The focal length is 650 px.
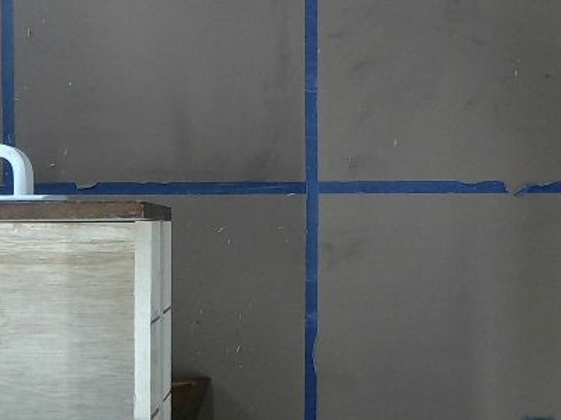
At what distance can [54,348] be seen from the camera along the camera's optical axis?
398mm

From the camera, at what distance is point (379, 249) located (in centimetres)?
51.9

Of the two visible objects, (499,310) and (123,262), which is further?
(499,310)

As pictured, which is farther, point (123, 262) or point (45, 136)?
point (45, 136)

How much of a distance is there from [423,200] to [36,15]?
1.126ft

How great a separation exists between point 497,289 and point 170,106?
0.30m

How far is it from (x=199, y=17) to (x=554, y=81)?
284 mm

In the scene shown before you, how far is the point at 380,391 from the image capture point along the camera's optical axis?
1.723ft

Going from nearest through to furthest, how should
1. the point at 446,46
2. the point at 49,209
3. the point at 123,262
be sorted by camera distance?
the point at 49,209
the point at 123,262
the point at 446,46

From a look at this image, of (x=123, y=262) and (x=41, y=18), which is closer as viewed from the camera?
(x=123, y=262)

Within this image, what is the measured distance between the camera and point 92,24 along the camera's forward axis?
51.3cm

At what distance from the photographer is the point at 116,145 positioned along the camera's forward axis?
51.8 centimetres

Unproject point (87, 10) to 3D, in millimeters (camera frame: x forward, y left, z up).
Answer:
(512, 155, 160)

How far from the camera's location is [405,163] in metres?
0.52

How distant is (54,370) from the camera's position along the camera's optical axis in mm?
398

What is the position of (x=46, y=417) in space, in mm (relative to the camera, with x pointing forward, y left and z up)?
(397, 144, -129)

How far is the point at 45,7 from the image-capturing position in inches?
20.18

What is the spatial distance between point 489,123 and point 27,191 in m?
0.35

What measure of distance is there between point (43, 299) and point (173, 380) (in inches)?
6.37

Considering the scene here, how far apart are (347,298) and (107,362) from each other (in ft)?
0.67

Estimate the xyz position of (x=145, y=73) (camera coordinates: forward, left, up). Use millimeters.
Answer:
(515, 108, 110)

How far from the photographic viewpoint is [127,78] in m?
0.52

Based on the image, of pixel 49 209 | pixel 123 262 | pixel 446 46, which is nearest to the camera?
pixel 49 209
